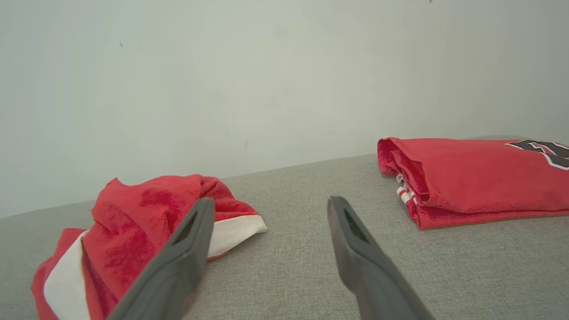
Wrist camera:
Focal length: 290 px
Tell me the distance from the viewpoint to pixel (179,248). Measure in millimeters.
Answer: 82 millimeters
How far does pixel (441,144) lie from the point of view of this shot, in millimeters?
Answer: 364 millimeters
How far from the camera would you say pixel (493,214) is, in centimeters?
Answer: 26.4 centimeters
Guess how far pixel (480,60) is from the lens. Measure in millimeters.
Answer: 561 millimeters
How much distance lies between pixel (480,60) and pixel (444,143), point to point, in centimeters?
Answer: 30.4 centimeters
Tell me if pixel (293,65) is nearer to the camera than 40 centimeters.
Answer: no
